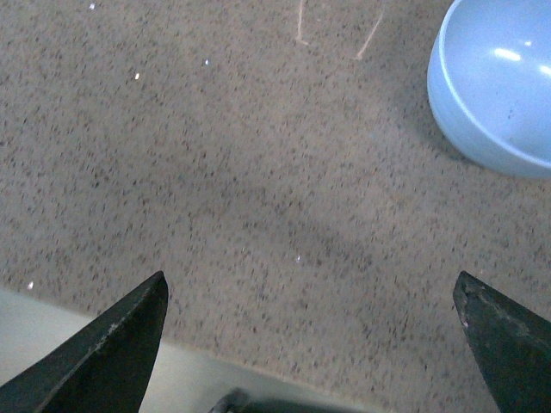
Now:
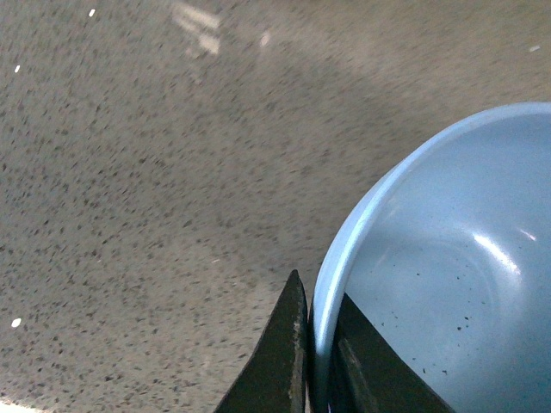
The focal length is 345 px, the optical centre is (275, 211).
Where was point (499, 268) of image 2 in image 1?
out of view
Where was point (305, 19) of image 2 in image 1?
out of view
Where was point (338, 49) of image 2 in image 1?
out of view
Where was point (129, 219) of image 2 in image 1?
[341, 61]
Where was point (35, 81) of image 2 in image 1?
out of view
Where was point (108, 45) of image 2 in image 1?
out of view
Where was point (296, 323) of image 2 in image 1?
on the gripper
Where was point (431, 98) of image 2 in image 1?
out of view
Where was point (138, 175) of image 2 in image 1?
[342, 33]
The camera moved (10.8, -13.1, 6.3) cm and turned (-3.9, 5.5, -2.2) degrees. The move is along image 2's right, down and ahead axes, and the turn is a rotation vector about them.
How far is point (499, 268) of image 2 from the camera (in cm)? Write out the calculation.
In image 1: out of view, so can't triangulate
Estimated depth ≈ 13.6 cm
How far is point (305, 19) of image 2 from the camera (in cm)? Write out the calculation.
In image 1: out of view, so can't triangulate
Estimated depth ≈ 23.0 cm
